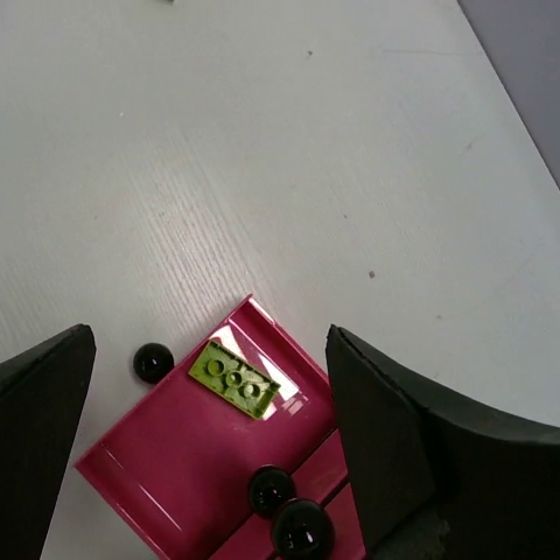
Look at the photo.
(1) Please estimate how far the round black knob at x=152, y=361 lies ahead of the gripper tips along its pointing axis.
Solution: 8.6 cm.
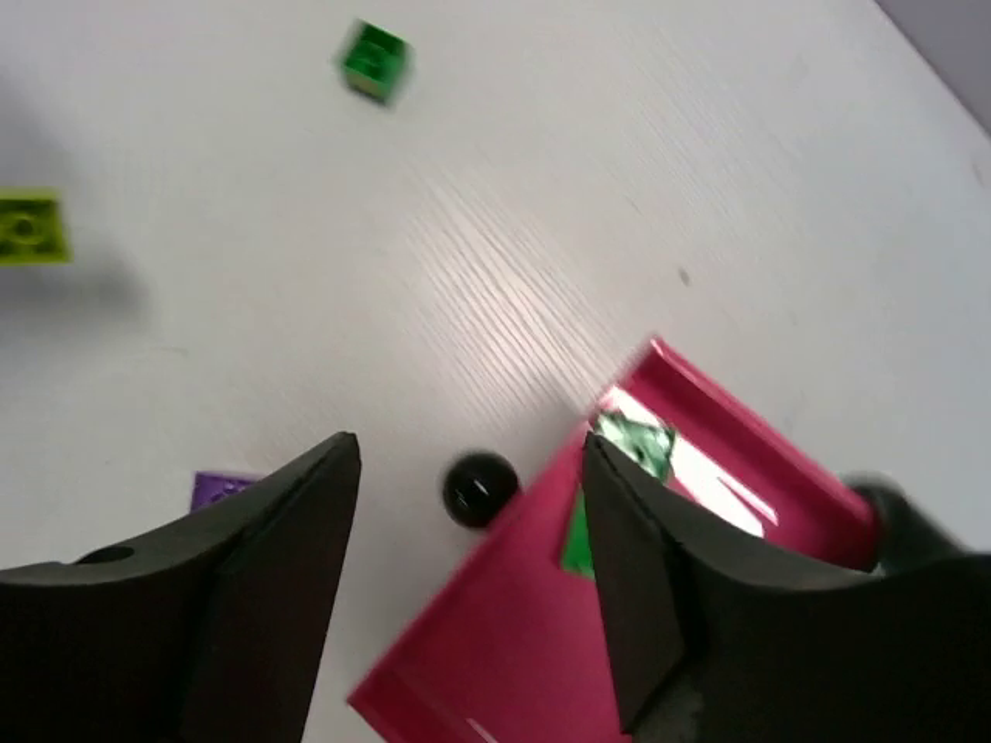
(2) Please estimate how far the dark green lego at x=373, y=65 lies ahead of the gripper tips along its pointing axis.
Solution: 29.5 cm.
